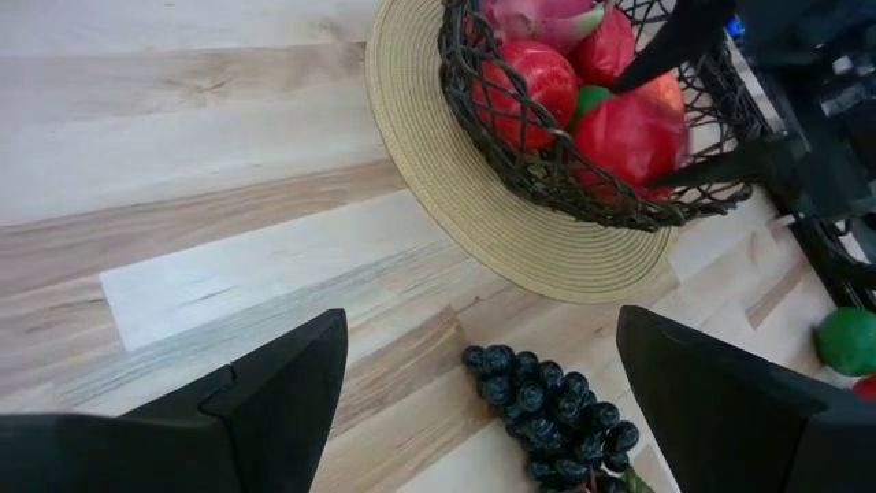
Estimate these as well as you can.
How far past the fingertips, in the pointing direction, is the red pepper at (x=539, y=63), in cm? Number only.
25.3
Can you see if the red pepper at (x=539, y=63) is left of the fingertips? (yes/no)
no
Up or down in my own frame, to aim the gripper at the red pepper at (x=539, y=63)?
up
